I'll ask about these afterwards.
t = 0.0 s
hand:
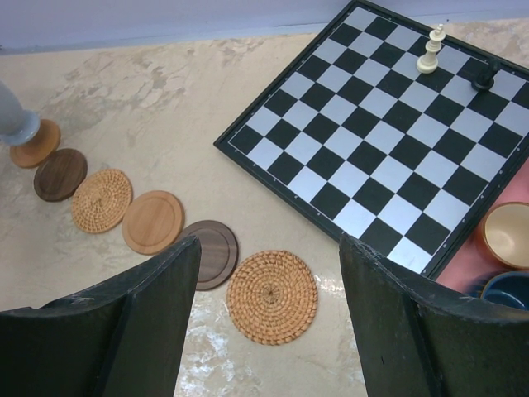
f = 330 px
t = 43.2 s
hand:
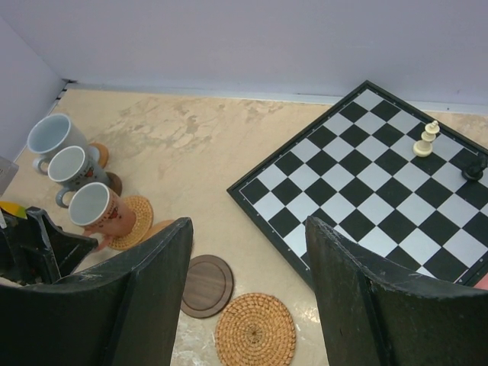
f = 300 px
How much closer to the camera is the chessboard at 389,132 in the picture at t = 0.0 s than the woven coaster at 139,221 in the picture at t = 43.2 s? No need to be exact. 11 centimeters.
